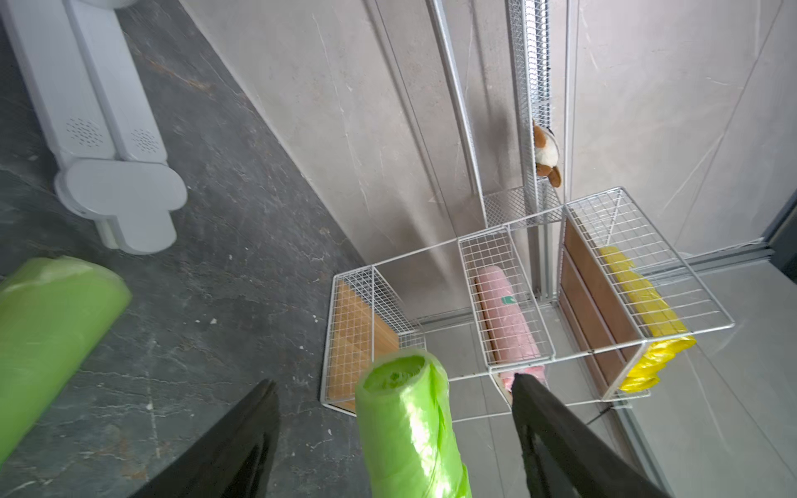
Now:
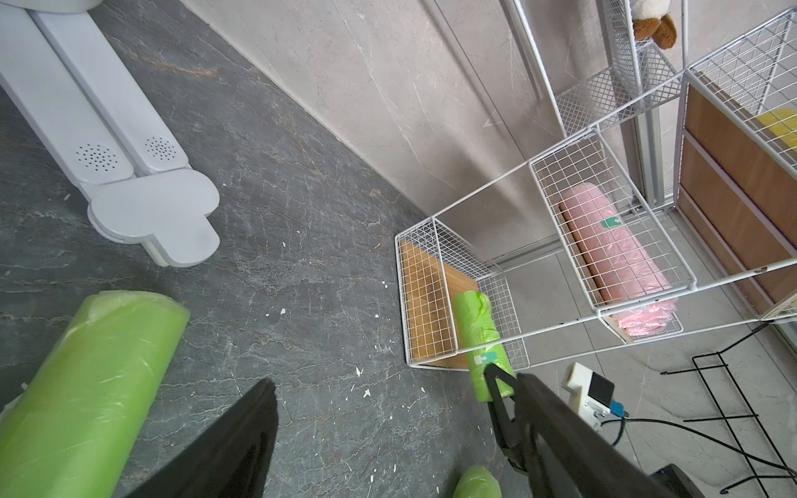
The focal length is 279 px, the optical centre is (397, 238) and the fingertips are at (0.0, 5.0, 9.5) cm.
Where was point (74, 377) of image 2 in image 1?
[6, 333]
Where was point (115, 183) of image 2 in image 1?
[93, 160]
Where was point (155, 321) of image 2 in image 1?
[101, 297]
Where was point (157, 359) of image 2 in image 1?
[90, 336]
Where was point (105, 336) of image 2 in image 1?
[50, 299]
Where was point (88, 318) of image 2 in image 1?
[38, 278]
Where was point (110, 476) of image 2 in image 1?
[4, 448]
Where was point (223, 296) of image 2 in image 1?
[159, 292]
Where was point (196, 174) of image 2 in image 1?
[170, 172]
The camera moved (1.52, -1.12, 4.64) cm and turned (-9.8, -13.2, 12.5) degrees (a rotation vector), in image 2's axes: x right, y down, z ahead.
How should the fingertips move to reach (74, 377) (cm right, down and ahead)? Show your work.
In image 1: (6, 333)
Lens distortion: small
Without the rotation = (6, 333) rotated by (9.8, 13.2, -12.5) degrees = (181, 322)
Disparity in x = 181 - 74 = 107 px
Pixels from centre = 181 - 397 = -216 px
Depth = (focal length * move right - pixels from centre * move ahead) / disparity = (279 * 1.52 - (-216) * 4.64) / 107 = (424.08 - (-1002.24)) / 107 = 1426.32 / 107 = 13.3 cm
Right of the camera: about -15.4 cm
Down from the camera: about 6.3 cm
From the fingertips = (right, down, depth) - fingertips = (-15.4, 6.3, 13.3) - (0.0, 5.0, 9.5) = (-15.4, 1.3, 3.8) cm
Between the fingers? no
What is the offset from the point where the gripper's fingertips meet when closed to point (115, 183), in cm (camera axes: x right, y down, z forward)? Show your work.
In image 1: (93, 160)
Lens distortion: small
Without the rotation = (93, 160) rotated by (9.8, 13.2, -12.5) degrees = (187, 179)
Disparity in x = 187 - 115 = 72 px
Pixels from centre = 187 - 397 = -210 px
Depth = (focal length * move right - pixels from centre * move ahead) / disparity = (279 * 1.52 - (-210) * 4.64) / 72 = (424.08 - (-974.4)) / 72 = 1398.48 / 72 = 19.4 cm
Right of the camera: about -19.7 cm
Down from the camera: about -3.6 cm
From the fingertips = (right, down, depth) - fingertips = (-19.7, -3.6, 19.4) - (0.0, 5.0, 9.5) = (-19.7, -8.6, 9.9) cm
Between the fingers? no
